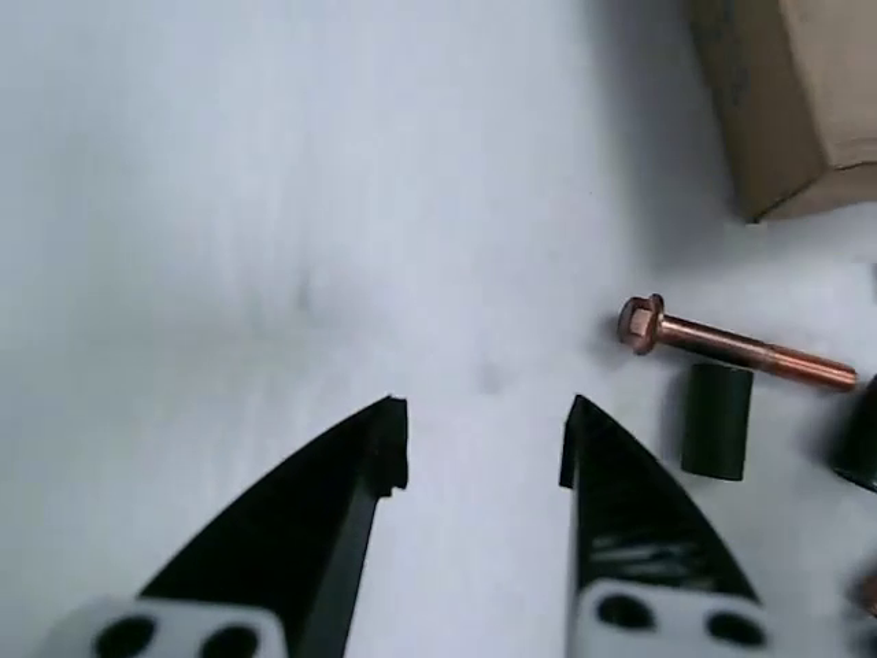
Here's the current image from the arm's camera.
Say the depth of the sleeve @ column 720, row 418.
approx. 0.188 m
